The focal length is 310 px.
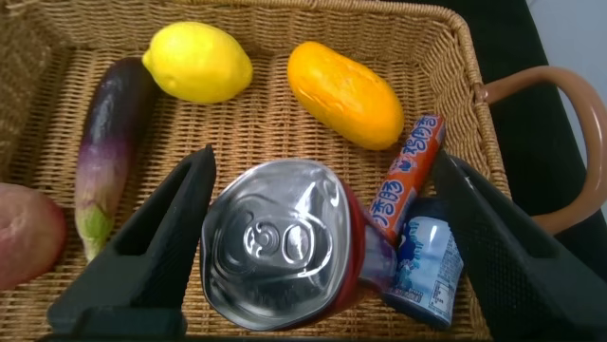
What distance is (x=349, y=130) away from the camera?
25.6 centimetres

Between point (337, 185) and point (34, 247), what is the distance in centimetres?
22.0

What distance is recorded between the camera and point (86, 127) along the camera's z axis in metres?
0.24

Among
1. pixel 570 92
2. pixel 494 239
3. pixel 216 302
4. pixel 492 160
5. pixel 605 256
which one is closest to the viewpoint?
pixel 494 239

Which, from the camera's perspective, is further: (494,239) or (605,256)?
(605,256)

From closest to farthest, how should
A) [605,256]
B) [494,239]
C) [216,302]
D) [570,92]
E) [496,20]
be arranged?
1. [494,239]
2. [216,302]
3. [570,92]
4. [605,256]
5. [496,20]

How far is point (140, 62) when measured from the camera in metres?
0.26

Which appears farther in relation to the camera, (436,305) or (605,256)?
(605,256)

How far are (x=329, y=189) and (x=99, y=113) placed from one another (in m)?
0.22

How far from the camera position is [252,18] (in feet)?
0.93

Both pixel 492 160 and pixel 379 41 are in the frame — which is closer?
pixel 492 160

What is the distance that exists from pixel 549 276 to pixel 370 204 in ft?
0.65

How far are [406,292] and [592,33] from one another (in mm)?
321

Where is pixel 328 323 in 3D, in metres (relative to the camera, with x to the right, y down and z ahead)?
(0.021, 0.115, 0.237)

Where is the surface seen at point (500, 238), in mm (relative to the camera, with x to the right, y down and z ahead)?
(55, 18, 84)

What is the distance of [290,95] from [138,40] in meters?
0.16

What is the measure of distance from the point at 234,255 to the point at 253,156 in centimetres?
17.9

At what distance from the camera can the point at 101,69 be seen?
0.30 meters

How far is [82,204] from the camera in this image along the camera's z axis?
22.7 centimetres

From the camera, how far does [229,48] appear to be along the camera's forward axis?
0.25 m

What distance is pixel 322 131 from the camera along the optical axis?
294 mm

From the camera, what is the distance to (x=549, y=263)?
76 millimetres

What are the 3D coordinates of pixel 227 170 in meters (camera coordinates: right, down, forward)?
(-0.066, -0.003, 0.275)
